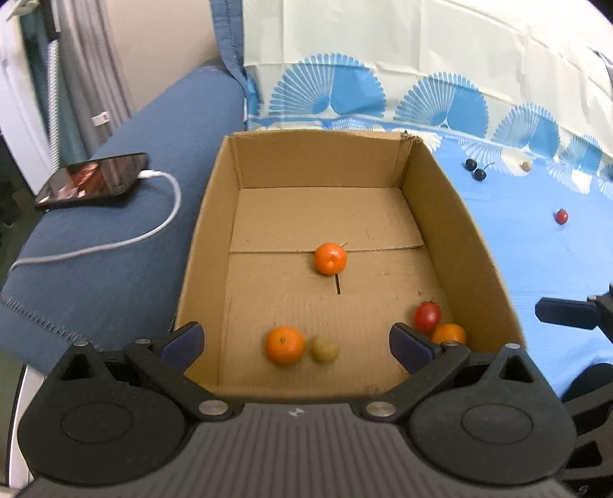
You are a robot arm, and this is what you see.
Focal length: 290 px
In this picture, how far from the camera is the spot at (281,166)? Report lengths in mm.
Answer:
It's roughly 416 mm from the lens.
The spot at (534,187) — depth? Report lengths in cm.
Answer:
That's 50.1 cm.
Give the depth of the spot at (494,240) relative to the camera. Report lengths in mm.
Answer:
It's about 411 mm away.
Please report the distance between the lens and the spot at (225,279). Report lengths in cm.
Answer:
Roughly 33.8 cm from the viewpoint.
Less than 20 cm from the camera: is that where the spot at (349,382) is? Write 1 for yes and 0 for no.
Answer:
0
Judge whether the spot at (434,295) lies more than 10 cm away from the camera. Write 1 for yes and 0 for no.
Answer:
1
